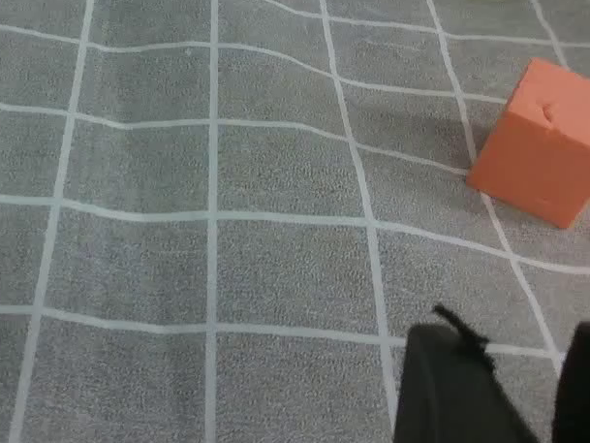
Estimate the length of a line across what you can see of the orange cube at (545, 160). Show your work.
Physical size ≈ 4.7 cm
Endpoints: (521, 208), (586, 79)
Size in pixels = √((586 - 521)² + (208 - 79)²) = 144 px
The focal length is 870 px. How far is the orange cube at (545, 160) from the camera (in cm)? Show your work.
Depth = focal length × physical size / size in pixels = 870 × 4.7 / 144 = 28.4 cm
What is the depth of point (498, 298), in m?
0.261
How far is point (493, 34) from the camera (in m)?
0.359
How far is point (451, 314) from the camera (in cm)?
23.6
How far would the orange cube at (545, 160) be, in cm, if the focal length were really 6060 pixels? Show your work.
Depth = focal length × physical size / size in pixels = 6060 × 4.7 / 144 = 197.8 cm
